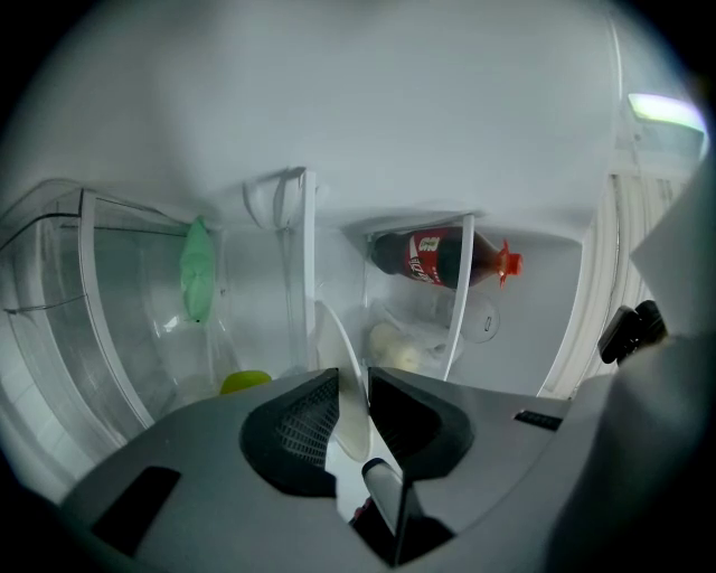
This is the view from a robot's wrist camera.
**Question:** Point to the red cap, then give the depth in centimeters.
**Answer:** x=510, y=264, 17.5 cm

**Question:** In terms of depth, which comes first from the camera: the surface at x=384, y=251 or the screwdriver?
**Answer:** The camera can't see the screwdriver from here.

